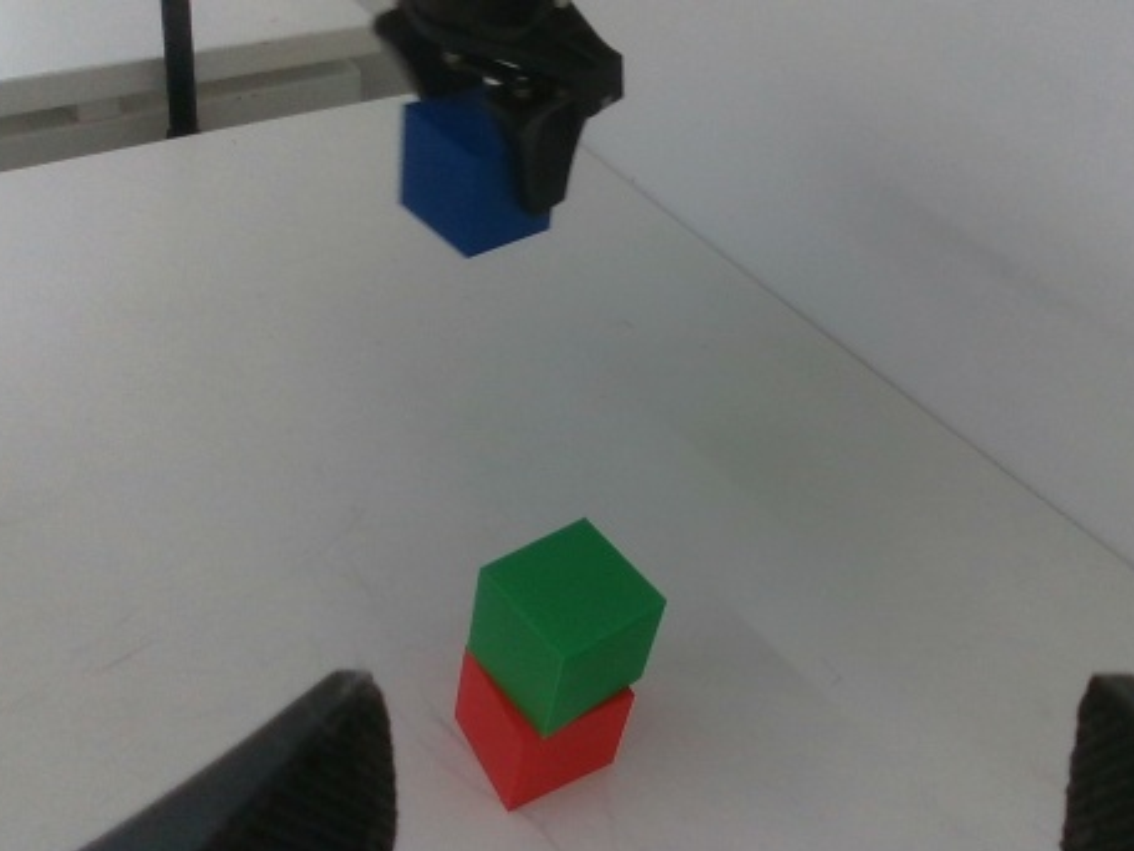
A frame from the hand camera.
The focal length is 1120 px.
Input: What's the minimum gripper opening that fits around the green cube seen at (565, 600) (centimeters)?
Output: Approximately 7.0 centimeters.
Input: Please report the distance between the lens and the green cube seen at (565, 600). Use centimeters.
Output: The green cube seen at (565, 600) sits about 40.6 centimeters away.
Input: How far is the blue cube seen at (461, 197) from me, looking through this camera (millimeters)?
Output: Its depth is about 439 millimeters.
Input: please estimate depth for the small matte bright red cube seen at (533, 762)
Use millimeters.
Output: The camera is 445 millimeters from the small matte bright red cube seen at (533, 762).
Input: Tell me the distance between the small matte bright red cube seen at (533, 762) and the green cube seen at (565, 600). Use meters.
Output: 0.081 meters or so.
